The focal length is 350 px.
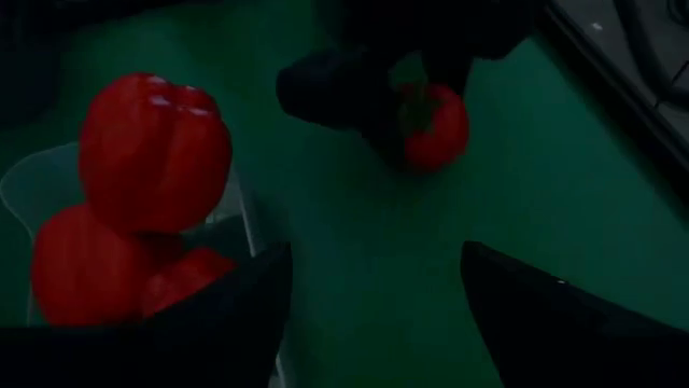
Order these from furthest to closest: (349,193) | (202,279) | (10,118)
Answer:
(10,118) → (349,193) → (202,279)

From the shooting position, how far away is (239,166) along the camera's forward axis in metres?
0.304

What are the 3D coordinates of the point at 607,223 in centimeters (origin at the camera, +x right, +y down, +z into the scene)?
(20.1, 2.1, 26.7)

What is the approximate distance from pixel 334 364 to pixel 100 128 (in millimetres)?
191

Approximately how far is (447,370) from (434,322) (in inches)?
1.18

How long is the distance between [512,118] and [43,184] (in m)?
0.362

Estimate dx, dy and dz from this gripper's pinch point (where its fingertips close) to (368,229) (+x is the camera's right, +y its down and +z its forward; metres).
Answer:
(0.006, 0.007, 0.164)

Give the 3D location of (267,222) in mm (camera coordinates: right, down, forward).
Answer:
(-64, 21, 279)

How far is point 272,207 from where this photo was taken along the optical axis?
28.5 centimetres

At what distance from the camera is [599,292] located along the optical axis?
0.801 ft

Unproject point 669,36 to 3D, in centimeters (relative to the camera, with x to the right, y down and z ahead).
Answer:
(144.3, -71.8, 155.4)

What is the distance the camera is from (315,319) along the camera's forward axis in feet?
0.799

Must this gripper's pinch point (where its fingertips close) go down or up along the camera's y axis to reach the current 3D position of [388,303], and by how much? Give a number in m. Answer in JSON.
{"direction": "down", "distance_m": 0.057}

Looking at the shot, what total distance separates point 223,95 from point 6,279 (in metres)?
0.227

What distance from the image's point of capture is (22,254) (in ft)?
0.893

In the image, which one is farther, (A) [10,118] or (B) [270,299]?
(A) [10,118]

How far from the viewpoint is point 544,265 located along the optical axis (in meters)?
0.254

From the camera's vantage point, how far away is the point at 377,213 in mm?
279

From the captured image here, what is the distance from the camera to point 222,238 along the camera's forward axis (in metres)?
0.268

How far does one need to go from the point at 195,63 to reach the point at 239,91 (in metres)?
0.067

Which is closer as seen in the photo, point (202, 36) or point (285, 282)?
point (285, 282)

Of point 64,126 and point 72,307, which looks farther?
point 64,126

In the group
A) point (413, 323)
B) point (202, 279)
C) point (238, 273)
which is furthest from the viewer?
point (413, 323)

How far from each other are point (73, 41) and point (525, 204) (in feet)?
1.631

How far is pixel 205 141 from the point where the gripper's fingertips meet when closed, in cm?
11.2

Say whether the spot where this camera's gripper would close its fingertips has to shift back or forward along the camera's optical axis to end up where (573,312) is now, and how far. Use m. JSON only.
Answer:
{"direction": "back", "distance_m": 0.046}

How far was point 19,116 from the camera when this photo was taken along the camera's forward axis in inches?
12.93
